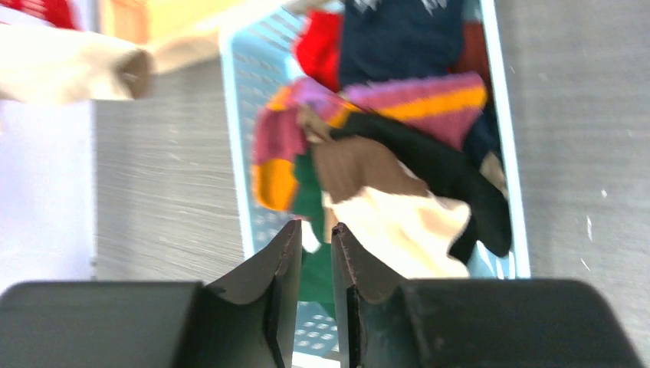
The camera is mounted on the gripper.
If something struck the red sock seen at x=61, y=18 on its right as seen in the photo, would the red sock seen at x=61, y=18 move toward the edge or the middle of the frame?
Answer: the edge
Seen from the wrist camera, should the robot steer its gripper right or left to approach the red sock seen at x=61, y=18?
Answer: left
